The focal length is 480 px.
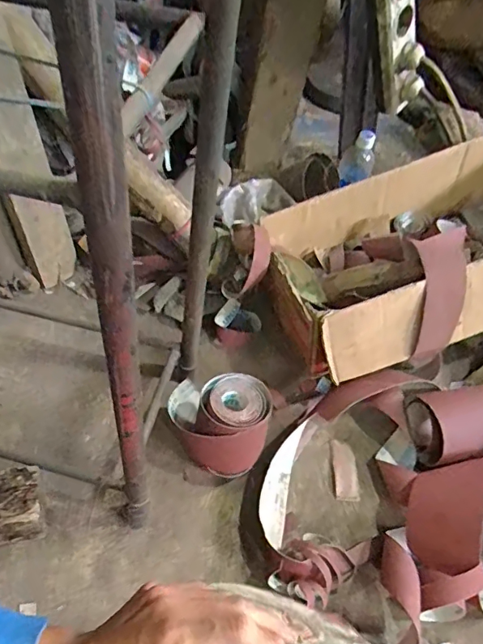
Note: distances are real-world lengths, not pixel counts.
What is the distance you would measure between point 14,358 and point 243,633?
63.2cm

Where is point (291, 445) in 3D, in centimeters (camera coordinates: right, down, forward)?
(6.7, 18.5, 68.5)

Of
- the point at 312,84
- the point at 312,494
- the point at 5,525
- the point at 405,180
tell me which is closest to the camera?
the point at 5,525

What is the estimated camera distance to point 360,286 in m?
0.785

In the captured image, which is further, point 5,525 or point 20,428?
point 20,428

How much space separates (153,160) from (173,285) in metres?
0.195

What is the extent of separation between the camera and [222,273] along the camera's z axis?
2.830 ft

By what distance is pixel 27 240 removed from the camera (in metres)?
0.793

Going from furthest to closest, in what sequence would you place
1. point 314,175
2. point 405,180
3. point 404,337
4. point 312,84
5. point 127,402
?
point 312,84 → point 314,175 → point 405,180 → point 404,337 → point 127,402

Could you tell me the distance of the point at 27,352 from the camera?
75.6cm

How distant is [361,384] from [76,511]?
0.443 m

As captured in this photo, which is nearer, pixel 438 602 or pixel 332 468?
pixel 438 602

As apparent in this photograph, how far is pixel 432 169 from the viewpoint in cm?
92.4

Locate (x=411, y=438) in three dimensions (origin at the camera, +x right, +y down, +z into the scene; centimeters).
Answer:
(24.8, 18.7, 74.2)

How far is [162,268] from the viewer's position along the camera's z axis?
875 mm

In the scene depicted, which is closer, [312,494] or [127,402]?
[127,402]

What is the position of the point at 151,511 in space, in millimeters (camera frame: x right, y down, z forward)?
(-123, 262, 606)

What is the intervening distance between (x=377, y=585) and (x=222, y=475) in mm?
242

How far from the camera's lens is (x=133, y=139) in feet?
2.627

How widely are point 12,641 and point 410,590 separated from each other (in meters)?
0.440

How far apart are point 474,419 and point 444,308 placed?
0.160m

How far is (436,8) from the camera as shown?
1.603 metres

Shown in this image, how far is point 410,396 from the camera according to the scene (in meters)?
0.762
